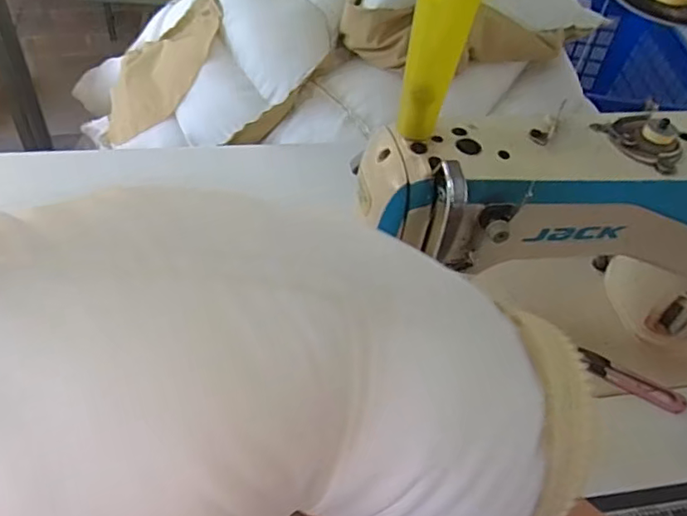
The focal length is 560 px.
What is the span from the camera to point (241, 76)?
73.9 cm

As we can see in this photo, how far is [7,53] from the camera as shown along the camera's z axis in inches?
43.65

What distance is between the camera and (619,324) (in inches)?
22.34

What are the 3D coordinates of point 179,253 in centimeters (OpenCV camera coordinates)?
(-4.0, -0.1, 13.4)

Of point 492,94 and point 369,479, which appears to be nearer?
point 369,479

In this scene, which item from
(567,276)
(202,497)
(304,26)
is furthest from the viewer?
(304,26)

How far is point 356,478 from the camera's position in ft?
0.455

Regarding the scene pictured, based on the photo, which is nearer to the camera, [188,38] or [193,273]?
[193,273]

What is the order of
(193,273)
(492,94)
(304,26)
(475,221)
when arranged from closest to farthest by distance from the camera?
(193,273) < (475,221) < (304,26) < (492,94)

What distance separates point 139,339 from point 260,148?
2.256ft

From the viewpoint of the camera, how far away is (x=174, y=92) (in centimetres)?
75.3

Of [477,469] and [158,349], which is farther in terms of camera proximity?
[477,469]

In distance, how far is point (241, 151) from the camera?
763 mm

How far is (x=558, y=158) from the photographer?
38.7cm

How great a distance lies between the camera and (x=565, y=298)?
2.033 feet

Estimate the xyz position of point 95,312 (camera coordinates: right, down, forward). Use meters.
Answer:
(-0.051, 0.011, 0.112)

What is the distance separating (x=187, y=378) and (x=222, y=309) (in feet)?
0.059

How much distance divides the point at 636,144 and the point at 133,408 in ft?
1.307

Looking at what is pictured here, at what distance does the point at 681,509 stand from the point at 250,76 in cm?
65.4

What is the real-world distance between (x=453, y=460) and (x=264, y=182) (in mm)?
676

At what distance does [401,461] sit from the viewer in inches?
5.46

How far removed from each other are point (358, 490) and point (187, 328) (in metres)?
0.061

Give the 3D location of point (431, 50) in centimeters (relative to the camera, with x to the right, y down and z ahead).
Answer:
(5.5, -13.0, 34.7)
